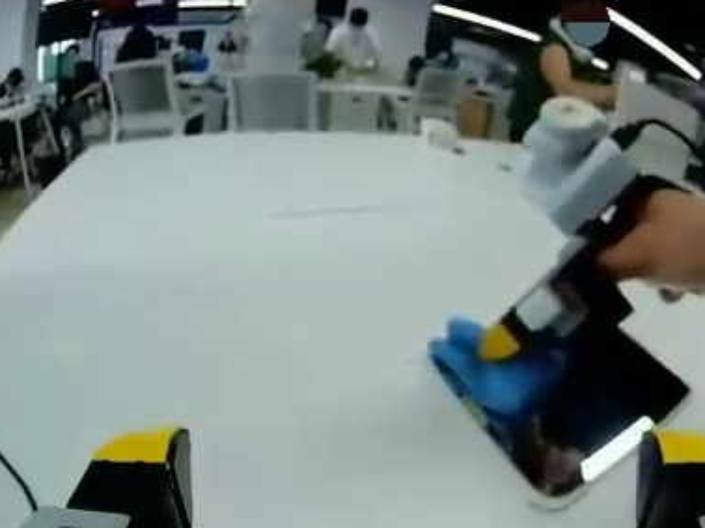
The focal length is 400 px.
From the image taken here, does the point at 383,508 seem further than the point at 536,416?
No

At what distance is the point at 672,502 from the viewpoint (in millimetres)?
54

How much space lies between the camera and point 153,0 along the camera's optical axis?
6.797 ft

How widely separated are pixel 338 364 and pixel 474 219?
0.406m

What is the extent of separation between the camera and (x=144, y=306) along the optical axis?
348 millimetres

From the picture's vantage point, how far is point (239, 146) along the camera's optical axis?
3.067 ft

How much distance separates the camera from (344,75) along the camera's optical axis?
3.486 meters

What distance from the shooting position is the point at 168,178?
2.273 feet

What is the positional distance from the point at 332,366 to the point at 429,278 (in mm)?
179

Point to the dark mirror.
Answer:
(588, 400)

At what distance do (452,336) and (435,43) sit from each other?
14.224 feet

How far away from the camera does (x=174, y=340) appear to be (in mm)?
313

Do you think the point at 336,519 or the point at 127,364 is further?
the point at 127,364

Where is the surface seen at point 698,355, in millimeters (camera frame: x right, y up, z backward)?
(394, -110, -318)

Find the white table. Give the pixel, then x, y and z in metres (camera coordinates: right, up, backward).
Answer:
(234, 306), at (-0.114, -0.041, -0.366)

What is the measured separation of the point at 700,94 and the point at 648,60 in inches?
161.78

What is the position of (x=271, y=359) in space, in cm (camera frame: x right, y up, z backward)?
(-6.6, -7.6, -30.8)

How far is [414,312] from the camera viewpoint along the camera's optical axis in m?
0.379

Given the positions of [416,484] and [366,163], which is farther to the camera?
[366,163]
